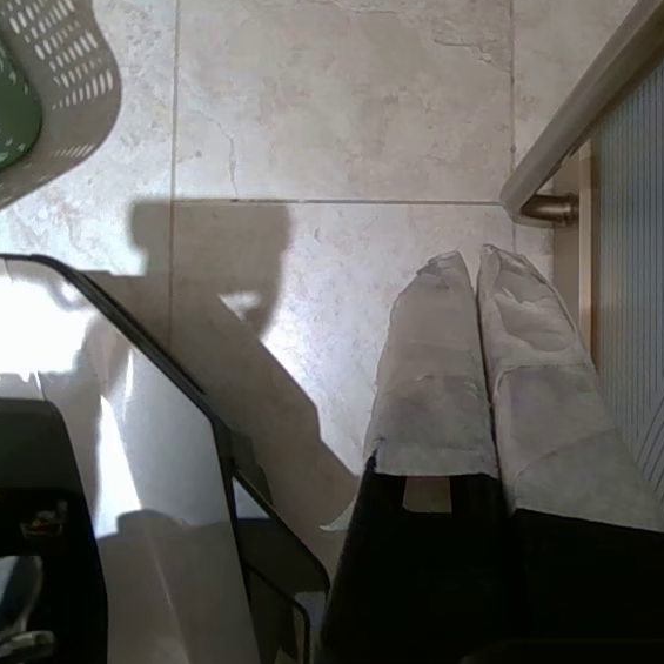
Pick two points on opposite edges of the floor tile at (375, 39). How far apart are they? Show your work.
Real size ≈ 32.1 cm
Opposite edges: (180, 39), (508, 39)
Size in the image = 508 - 180 = 328 px
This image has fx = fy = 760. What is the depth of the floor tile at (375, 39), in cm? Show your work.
Depth = focal length × real size / size in the image = 760 × 32.1 / 328 = 74.4 cm
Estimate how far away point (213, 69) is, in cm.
73.3
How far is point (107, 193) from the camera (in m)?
0.722
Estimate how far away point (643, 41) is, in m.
0.319
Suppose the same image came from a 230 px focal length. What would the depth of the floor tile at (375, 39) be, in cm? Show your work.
Depth = focal length × real size / size in the image = 230 × 32.1 / 328 = 22.5 cm
